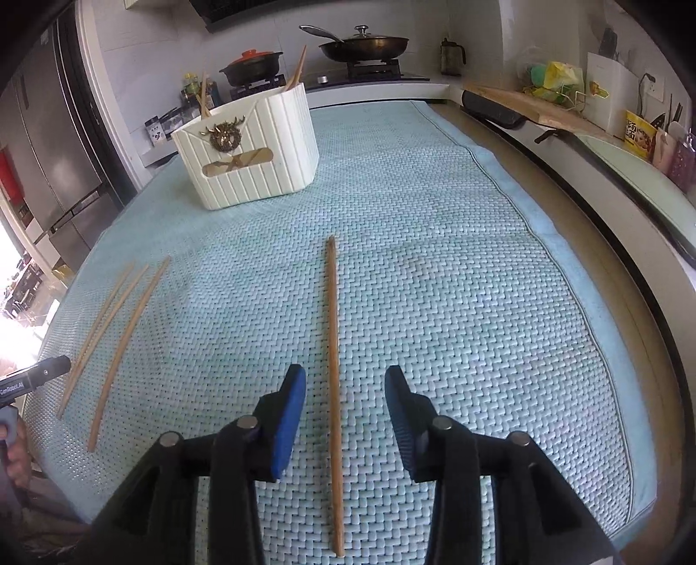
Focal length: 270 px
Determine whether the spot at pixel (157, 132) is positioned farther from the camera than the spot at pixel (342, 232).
Yes

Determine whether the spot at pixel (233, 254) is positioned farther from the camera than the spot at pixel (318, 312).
Yes

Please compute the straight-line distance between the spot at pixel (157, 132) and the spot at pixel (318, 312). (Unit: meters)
About 0.995 m

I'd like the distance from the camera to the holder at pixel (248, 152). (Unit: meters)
About 0.256 m

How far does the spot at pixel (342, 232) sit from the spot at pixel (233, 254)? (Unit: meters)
About 0.112 m

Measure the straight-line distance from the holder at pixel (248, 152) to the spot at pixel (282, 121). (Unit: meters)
About 0.054 m

